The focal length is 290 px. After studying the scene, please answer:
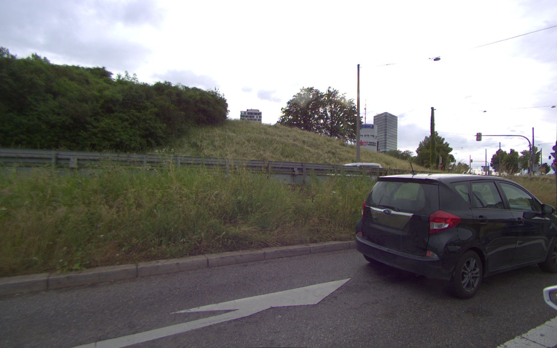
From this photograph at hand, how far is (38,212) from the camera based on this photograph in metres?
4.36

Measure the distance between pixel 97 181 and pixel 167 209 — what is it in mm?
1845

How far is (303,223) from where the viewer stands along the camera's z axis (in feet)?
20.2

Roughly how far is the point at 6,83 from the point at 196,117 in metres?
15.9

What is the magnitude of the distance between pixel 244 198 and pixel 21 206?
370 cm

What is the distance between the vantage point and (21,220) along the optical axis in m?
4.25

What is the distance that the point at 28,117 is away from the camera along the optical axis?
58.0 ft

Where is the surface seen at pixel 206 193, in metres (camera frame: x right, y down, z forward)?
(-1.64, 0.37, 6.33)

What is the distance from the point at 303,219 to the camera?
6.37 meters

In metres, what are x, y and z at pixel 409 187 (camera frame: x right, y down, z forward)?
(1.72, 0.14, 3.81)

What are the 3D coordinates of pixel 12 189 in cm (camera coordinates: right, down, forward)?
(-441, 22, 470)

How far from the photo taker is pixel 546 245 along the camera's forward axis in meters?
4.82

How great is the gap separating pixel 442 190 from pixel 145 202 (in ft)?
16.5

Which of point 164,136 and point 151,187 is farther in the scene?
point 164,136

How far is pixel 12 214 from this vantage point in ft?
13.4

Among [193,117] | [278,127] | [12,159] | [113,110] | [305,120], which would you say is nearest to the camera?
[12,159]

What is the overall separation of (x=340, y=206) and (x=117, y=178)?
16.0ft

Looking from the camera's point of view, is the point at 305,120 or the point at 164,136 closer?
the point at 164,136

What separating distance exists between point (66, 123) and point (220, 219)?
62.7ft

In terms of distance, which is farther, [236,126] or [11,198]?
[236,126]

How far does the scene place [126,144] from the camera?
20978mm

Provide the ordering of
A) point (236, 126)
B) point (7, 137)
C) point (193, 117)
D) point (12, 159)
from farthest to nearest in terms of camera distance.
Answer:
1. point (236, 126)
2. point (193, 117)
3. point (7, 137)
4. point (12, 159)

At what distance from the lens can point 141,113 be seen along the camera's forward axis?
22.2 metres
